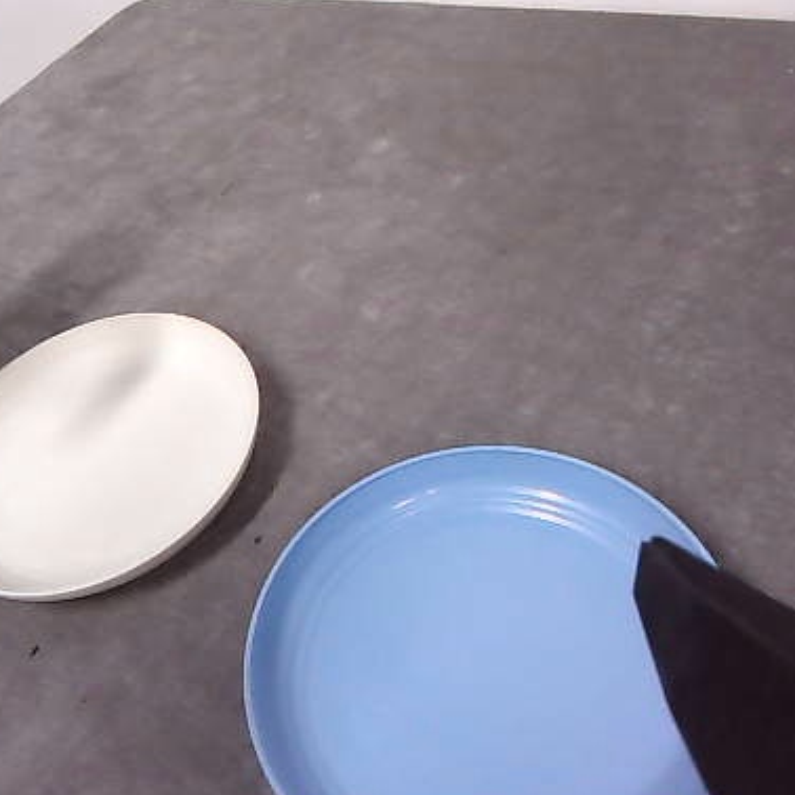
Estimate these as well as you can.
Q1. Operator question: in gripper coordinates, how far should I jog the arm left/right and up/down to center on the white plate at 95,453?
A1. 11.3 cm left and 18.9 cm down

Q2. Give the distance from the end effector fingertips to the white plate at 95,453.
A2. Roughly 44.8 cm

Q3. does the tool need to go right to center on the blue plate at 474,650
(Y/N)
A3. Y

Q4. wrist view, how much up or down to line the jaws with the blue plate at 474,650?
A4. 19.7 cm down

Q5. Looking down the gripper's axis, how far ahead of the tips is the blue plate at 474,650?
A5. Roughly 22.6 cm

